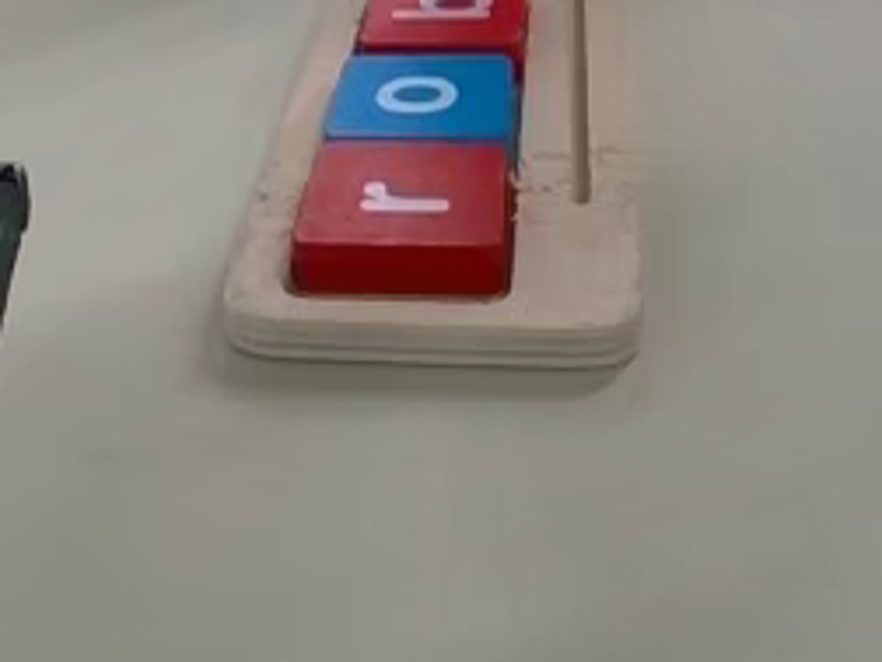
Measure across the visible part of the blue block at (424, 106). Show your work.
Actual span: about 3.2 cm
Edge pixels: (330, 106), (516, 106)
Span in pixels = 516 - 330 = 186 px
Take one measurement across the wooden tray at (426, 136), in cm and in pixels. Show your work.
Actual span: about 6.0 cm
Edge pixels: (278, 136), (631, 136)
Span in pixels = 631 - 278 = 353 px
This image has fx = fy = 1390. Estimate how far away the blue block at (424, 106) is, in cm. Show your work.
Depth = focal length * actual span / span in pixels = 1390 * 3.2 / 186 = 23.9 cm
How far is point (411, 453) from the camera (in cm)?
18.0
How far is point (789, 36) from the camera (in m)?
0.275
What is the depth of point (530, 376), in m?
0.192
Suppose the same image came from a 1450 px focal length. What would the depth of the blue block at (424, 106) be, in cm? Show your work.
Depth = focal length * actual span / span in pixels = 1450 * 3.2 / 186 = 24.9 cm
